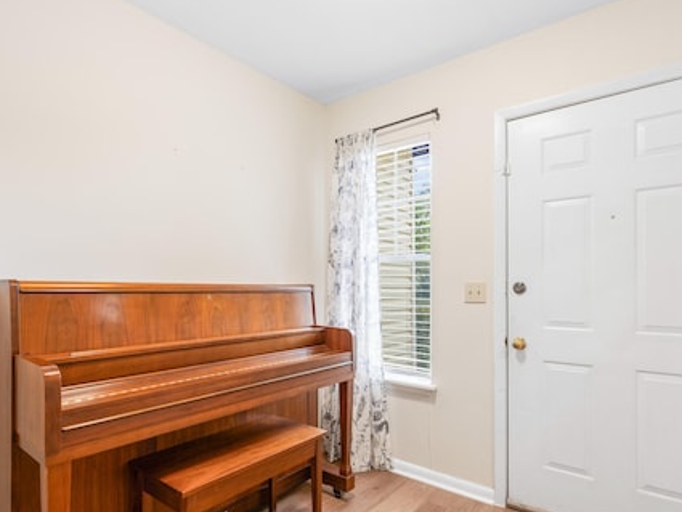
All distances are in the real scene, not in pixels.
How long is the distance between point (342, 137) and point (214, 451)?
6.92 feet

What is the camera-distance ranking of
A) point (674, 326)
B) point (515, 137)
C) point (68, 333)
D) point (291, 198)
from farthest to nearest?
1. point (291, 198)
2. point (515, 137)
3. point (674, 326)
4. point (68, 333)

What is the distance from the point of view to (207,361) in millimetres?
1726

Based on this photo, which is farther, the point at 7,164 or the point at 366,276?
the point at 366,276

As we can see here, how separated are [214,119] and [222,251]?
718mm

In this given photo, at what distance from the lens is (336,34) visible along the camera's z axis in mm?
2296

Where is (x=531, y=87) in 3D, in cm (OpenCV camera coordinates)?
(95, -84, 229)

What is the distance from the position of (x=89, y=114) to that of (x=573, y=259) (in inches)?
90.3

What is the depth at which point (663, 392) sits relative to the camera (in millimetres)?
1901

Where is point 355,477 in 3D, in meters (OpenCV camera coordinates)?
(0.08, 1.32, 2.50)

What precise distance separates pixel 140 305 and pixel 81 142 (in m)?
0.76

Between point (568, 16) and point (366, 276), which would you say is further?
point (366, 276)

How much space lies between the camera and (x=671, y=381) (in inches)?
74.3

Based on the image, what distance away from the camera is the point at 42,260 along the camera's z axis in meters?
1.63

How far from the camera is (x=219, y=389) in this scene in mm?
1557

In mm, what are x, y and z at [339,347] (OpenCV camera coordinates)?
(-17, 483, 2232)

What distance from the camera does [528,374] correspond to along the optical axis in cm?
222

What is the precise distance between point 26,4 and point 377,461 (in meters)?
2.82

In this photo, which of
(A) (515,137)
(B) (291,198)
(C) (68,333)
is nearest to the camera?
(C) (68,333)

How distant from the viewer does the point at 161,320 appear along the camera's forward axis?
1.68 m

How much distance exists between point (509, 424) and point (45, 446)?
2.07 m

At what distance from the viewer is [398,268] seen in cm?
275

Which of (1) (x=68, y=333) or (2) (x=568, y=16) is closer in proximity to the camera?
(1) (x=68, y=333)
